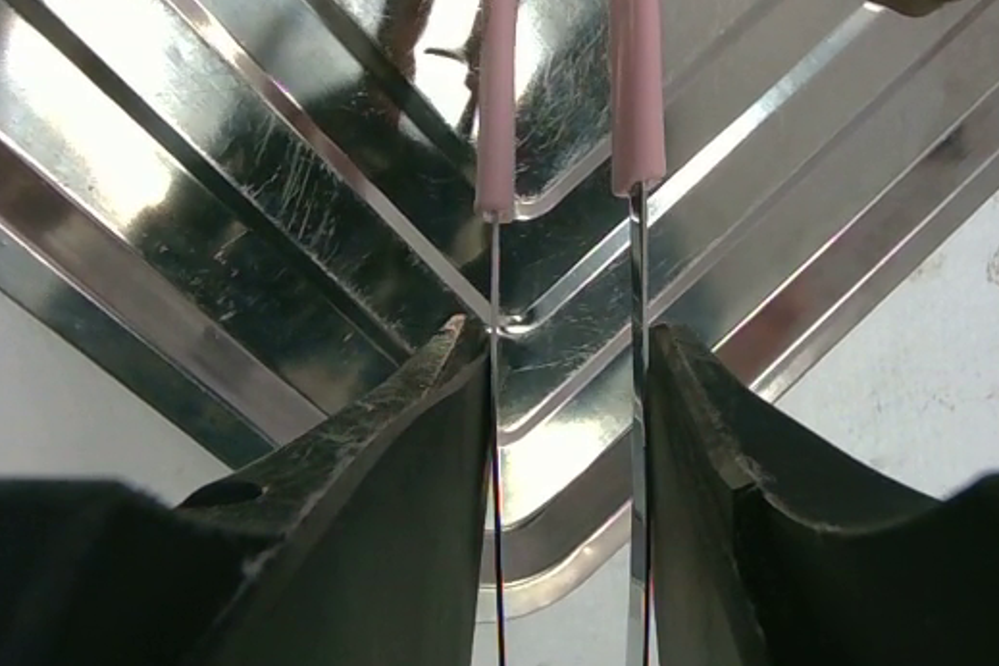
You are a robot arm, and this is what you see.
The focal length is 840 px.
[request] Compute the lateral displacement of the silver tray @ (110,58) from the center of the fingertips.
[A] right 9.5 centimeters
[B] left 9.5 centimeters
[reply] [B]
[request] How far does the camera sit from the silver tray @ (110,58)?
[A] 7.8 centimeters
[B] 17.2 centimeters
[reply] [B]
